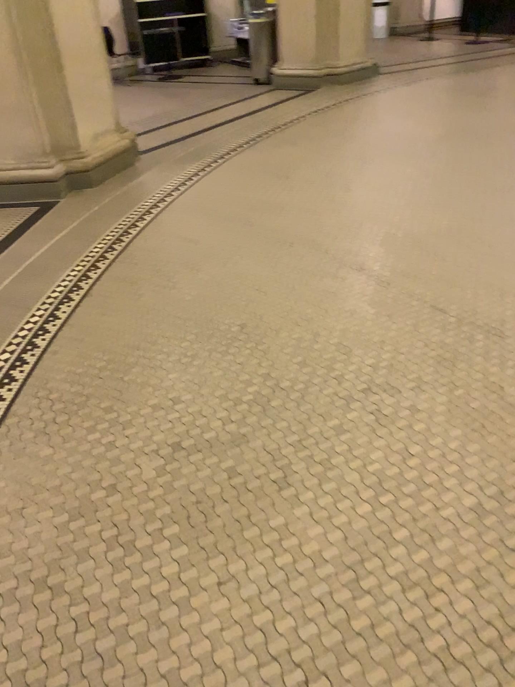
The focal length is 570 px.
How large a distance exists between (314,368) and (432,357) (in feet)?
1.50

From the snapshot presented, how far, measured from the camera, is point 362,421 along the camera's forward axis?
192cm

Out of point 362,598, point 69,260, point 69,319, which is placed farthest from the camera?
point 69,260

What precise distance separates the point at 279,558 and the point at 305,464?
349 millimetres

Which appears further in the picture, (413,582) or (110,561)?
(110,561)

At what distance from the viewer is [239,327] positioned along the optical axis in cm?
249

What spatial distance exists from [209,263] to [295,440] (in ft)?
4.87

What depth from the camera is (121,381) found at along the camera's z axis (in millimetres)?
2203

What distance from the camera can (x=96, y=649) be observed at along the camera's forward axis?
1313 millimetres

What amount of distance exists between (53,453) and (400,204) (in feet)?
8.78

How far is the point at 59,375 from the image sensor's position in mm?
2268

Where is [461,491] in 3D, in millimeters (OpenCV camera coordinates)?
(589, 445, 1632)

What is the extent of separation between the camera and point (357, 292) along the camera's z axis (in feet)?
8.82

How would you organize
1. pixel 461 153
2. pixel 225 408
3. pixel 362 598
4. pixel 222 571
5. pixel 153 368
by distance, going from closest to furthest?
pixel 362 598
pixel 222 571
pixel 225 408
pixel 153 368
pixel 461 153

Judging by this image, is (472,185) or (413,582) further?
(472,185)

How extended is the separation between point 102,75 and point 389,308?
3.34m

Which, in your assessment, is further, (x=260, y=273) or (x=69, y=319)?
(x=260, y=273)

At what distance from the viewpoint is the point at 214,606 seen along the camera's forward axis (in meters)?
1.38

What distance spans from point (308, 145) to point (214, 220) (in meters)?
1.73

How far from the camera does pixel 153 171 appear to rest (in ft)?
15.2

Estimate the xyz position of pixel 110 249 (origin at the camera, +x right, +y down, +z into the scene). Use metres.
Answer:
(-0.86, -0.51, 3.35)

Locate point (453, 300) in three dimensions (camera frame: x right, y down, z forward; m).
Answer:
(0.89, -0.16, 2.55)

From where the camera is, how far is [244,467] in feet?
5.82
